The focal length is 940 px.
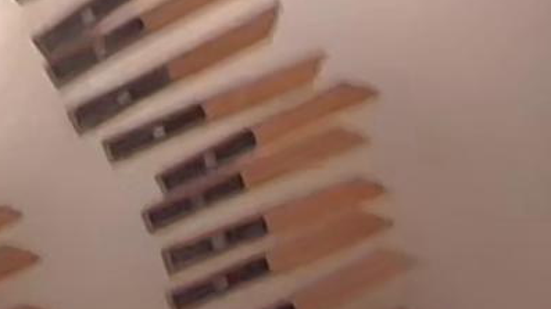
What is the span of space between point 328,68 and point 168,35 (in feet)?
0.29

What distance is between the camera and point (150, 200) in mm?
498

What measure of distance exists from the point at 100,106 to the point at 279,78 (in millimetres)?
97

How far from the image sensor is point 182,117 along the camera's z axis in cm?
50.3

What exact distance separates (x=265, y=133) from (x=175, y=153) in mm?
49

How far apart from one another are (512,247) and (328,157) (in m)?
0.11

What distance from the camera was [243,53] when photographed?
506 millimetres

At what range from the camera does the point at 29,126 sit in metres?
0.49

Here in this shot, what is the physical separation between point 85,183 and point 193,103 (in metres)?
0.07

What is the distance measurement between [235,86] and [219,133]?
0.03m

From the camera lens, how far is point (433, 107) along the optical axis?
521 mm

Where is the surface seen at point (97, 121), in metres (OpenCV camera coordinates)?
(-0.094, -0.018, 0.495)

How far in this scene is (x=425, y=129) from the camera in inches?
20.46

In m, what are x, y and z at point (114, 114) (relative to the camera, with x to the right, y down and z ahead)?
(-0.085, -0.021, 0.497)

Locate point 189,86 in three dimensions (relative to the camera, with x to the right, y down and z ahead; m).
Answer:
(-0.046, -0.036, 0.503)

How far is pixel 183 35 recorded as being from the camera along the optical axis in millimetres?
502

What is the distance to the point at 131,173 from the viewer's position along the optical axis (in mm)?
498

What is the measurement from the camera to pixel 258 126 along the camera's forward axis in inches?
19.86
